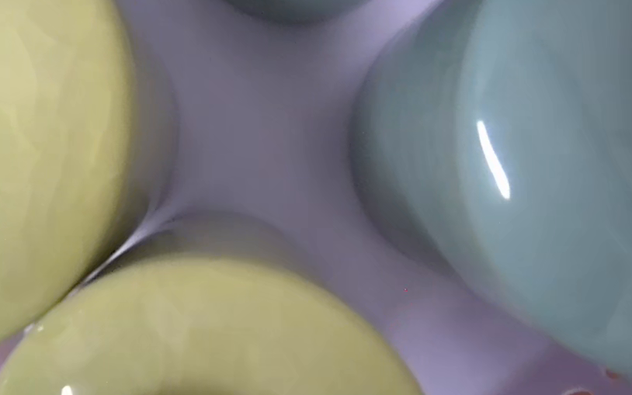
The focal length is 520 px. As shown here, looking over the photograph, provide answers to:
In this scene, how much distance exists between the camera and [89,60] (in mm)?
70

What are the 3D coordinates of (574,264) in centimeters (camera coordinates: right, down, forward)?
(3.6, 0.9, 8.6)

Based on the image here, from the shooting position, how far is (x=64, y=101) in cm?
6.8

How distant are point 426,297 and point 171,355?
0.11m

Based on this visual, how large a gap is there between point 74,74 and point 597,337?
0.09 meters

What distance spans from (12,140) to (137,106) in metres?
0.02

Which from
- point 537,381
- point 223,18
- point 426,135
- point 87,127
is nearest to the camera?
point 87,127

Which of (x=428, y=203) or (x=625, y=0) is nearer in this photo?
(x=625, y=0)

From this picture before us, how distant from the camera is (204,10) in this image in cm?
15.6

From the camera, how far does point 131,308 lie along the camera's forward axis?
2.92 inches

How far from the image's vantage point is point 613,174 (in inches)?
3.24

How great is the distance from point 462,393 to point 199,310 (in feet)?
0.41

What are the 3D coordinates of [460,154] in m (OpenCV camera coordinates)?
(0.021, -0.006, 0.086)

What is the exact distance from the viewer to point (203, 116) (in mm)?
158

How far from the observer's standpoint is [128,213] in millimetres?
86

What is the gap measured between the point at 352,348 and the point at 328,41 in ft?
0.34

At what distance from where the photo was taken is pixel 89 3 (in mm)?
70

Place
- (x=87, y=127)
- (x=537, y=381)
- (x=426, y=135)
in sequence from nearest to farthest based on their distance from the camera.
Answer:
(x=87, y=127) → (x=426, y=135) → (x=537, y=381)

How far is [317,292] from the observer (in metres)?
0.08

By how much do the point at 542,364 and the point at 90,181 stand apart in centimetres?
15.6

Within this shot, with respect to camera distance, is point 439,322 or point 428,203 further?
point 439,322

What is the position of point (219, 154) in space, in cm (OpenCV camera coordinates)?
(-3.1, -1.2, 15.9)

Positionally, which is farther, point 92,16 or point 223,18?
point 223,18
